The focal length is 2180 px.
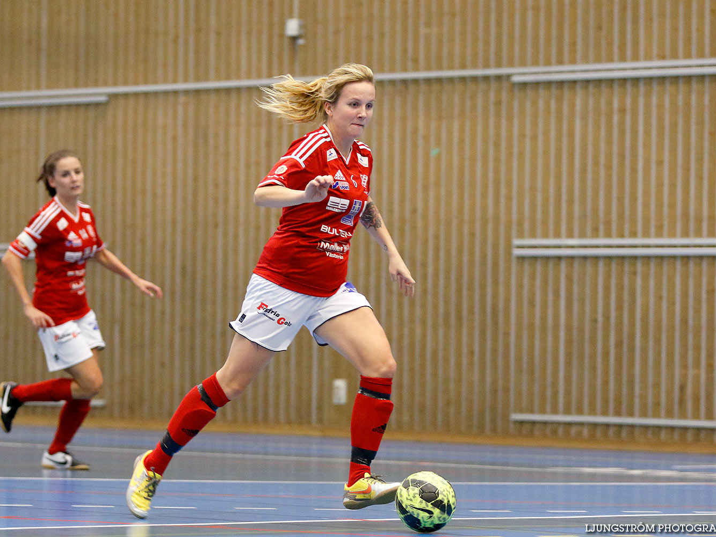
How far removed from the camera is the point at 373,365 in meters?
8.74

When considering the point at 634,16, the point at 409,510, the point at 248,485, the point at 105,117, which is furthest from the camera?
the point at 105,117

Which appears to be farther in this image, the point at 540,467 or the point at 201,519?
the point at 540,467

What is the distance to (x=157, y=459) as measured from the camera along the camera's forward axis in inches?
354

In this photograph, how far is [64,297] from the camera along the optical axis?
1356 cm

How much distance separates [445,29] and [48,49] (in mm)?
5057

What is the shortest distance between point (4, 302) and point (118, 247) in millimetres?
1630

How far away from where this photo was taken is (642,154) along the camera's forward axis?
19.4 meters

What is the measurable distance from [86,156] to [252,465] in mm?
9101

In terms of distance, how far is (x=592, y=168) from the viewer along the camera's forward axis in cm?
1969

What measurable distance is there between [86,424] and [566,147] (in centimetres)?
604

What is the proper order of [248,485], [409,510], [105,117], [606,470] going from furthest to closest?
[105,117] > [606,470] > [248,485] > [409,510]

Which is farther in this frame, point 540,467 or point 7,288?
point 7,288

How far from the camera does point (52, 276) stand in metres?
13.6

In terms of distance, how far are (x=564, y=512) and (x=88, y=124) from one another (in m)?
14.2

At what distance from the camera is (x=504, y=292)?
20.2 meters

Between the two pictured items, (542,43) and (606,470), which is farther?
(542,43)

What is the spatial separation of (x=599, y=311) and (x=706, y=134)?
1864mm

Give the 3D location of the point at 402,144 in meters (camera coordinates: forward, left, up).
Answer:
(20.94, -0.42, 1.19)

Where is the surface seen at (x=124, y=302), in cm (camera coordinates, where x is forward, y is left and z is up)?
(2272, 243, -36)

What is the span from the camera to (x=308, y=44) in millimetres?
21560

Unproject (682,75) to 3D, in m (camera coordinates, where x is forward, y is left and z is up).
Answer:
(19.16, -2.86, 1.69)

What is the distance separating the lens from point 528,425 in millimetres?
19996
